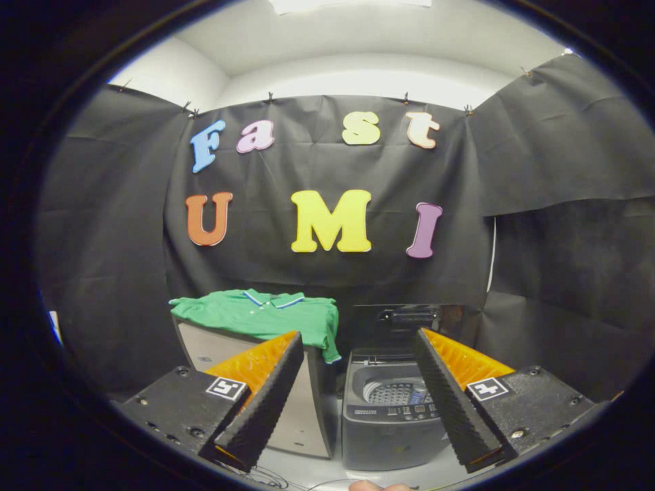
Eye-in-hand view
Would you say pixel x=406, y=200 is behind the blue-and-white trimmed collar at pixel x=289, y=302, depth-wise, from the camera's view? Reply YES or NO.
YES
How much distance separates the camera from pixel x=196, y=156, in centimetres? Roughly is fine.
98cm
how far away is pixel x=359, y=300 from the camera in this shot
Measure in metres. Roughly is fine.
0.99m
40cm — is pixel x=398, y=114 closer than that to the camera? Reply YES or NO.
NO
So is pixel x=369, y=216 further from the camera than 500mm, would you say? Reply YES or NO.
YES
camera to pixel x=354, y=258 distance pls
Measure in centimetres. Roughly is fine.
96cm
